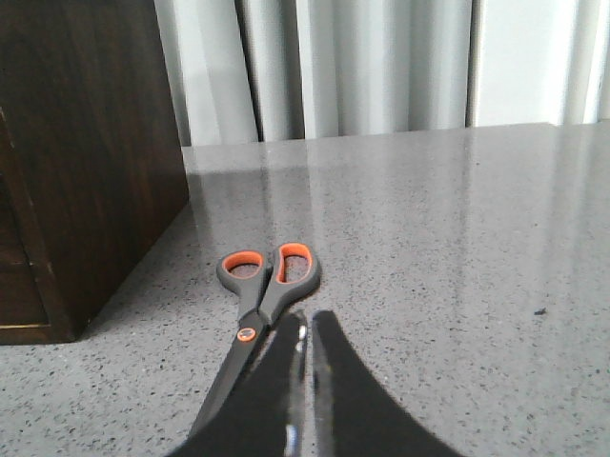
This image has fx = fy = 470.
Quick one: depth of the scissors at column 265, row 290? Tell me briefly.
Estimated at 32.8 cm.
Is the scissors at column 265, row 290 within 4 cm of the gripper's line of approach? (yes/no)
no
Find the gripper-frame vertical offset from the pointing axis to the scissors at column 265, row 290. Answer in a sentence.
You'd move 9.2 cm down.
